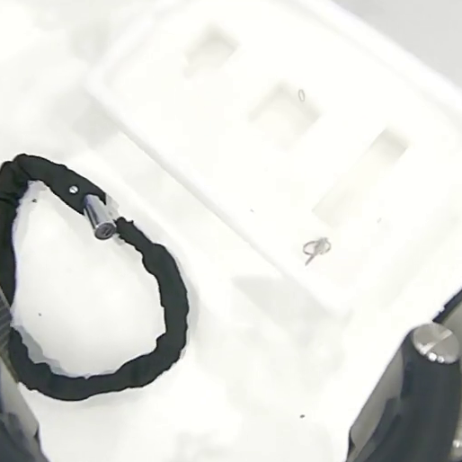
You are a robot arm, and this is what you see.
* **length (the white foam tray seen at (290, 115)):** 0.302 m
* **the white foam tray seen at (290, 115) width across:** 0.207 m
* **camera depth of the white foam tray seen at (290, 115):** 0.361 m
